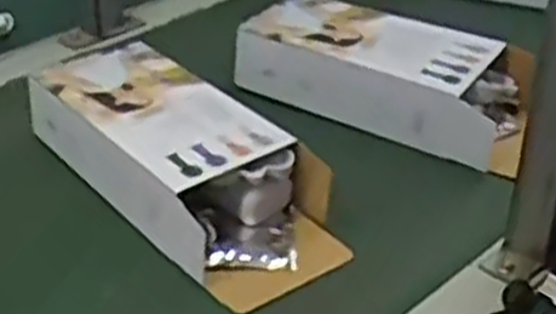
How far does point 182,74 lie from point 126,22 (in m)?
0.19

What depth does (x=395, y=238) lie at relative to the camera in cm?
70.9

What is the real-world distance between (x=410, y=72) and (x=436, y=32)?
5.2 centimetres

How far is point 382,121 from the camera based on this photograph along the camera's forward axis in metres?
0.70

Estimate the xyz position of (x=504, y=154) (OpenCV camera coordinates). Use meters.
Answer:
(0.164, -0.002, 0.675)

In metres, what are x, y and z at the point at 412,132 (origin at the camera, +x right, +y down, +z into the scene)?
(0.100, -0.018, 0.693)

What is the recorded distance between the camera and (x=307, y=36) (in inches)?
29.18

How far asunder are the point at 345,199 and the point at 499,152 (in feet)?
0.40

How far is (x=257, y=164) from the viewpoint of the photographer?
58.2 centimetres

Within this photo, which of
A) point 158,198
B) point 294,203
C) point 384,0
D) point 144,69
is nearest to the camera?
point 158,198

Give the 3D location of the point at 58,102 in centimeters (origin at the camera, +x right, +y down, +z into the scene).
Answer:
(-15.4, -3.8, 64.5)

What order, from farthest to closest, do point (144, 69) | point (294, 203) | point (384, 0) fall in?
point (384, 0)
point (144, 69)
point (294, 203)

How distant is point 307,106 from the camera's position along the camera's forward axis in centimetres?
72.3

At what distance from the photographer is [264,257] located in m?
0.57

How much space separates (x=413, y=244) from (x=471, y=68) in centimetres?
13.9

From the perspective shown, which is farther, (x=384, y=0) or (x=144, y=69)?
(x=384, y=0)

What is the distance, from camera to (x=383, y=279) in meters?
0.72

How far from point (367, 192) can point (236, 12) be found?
32.2cm

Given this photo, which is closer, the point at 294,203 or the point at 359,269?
the point at 294,203

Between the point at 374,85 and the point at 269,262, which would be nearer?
the point at 269,262

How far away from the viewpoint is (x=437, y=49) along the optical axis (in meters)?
0.72

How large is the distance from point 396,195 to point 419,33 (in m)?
0.13

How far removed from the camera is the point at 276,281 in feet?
1.81
